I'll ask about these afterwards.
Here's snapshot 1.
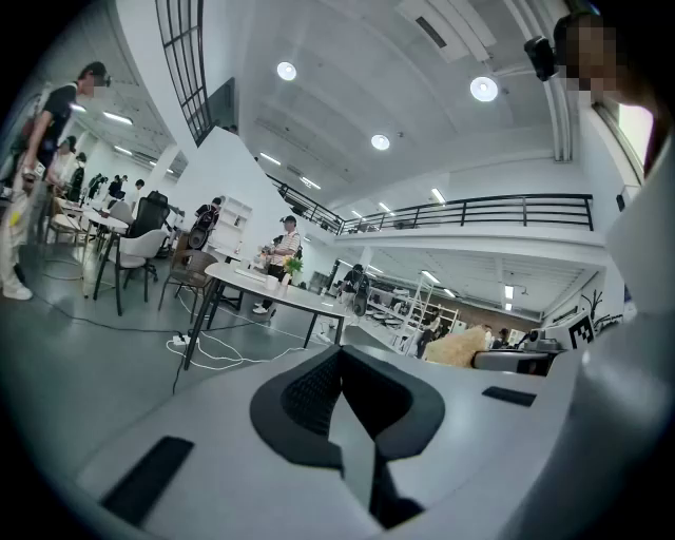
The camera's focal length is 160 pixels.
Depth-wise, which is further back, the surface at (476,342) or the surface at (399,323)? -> surface at (399,323)
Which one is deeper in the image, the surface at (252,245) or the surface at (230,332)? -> surface at (252,245)
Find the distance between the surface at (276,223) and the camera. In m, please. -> 4.36
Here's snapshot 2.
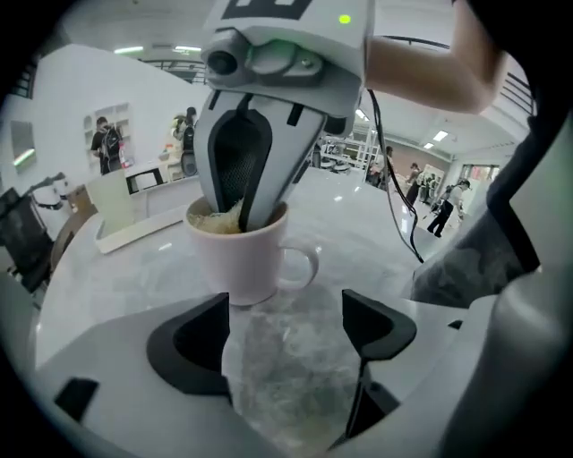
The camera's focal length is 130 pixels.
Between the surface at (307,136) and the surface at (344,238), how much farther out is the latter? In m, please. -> 0.16
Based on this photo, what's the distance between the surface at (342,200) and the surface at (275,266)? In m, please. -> 0.35
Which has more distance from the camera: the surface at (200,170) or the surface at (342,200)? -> surface at (342,200)
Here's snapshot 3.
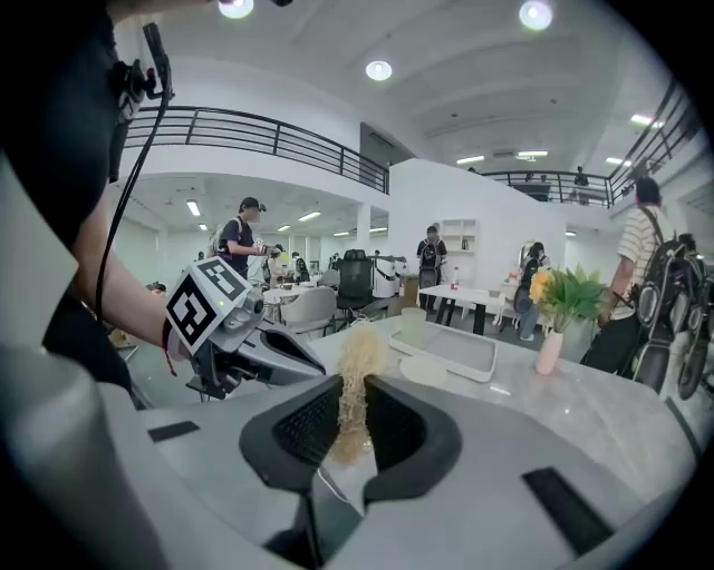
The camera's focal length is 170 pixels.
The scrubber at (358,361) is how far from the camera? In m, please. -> 0.11
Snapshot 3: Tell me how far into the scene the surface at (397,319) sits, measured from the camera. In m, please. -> 0.76
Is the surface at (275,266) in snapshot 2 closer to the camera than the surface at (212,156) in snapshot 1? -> Yep
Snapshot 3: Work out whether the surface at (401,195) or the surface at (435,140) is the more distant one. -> surface at (435,140)
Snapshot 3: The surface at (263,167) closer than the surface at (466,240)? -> Yep
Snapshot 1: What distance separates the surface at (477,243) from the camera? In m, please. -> 2.47
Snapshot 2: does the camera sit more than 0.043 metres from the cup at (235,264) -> Yep
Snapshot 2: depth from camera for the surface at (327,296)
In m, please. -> 0.15
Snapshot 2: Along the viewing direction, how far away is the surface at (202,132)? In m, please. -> 0.10
